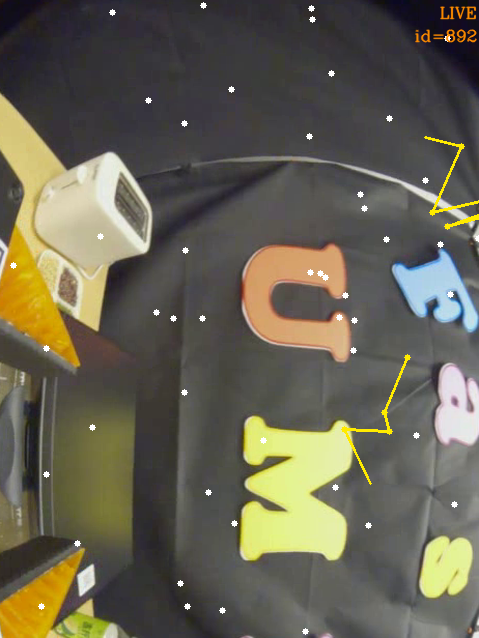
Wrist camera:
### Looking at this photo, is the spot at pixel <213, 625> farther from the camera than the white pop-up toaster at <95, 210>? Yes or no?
yes

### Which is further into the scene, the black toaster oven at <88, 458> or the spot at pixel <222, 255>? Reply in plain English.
The spot at pixel <222, 255> is more distant.

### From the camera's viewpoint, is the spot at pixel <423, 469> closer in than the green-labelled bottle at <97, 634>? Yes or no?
no

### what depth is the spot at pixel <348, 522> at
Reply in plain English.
It's roughly 67.1 centimeters from the lens.

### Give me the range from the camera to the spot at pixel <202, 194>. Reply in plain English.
I'd say 91.2 centimeters.

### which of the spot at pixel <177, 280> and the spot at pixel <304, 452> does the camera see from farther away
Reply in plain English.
the spot at pixel <177, 280>

